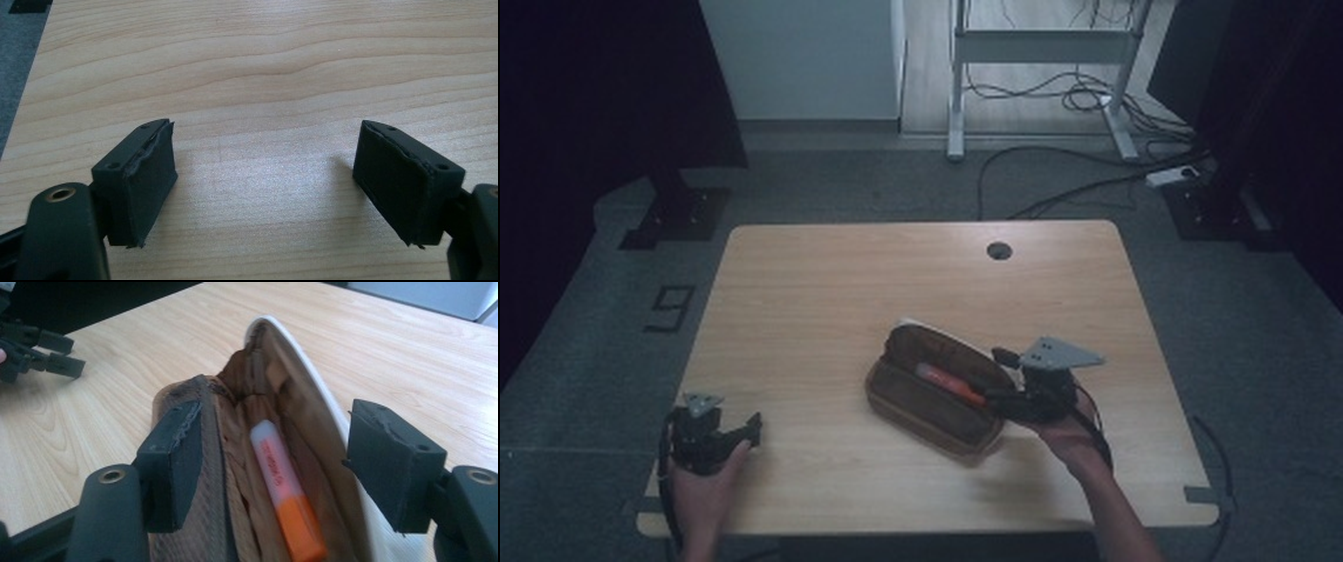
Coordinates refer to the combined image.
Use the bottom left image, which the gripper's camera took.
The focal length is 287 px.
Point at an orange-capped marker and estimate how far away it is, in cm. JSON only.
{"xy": [282, 488], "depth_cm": 20.4}
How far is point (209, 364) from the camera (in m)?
0.370
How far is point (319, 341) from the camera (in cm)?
39.1
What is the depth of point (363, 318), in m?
0.433
